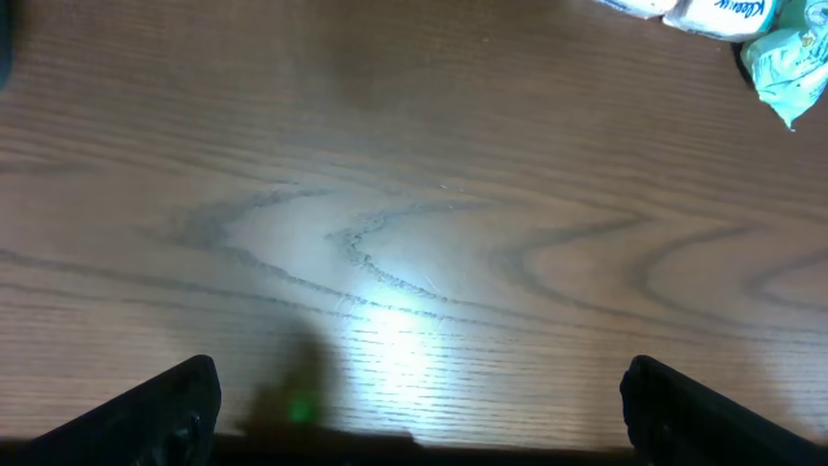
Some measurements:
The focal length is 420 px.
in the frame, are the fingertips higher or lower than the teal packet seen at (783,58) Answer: lower
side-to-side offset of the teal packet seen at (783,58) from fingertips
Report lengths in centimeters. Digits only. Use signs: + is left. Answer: -21.8
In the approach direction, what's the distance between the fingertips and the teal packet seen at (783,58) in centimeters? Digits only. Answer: 19.7
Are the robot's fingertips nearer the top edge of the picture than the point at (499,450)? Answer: yes
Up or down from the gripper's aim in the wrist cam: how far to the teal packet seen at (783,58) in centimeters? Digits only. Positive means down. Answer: -5.7
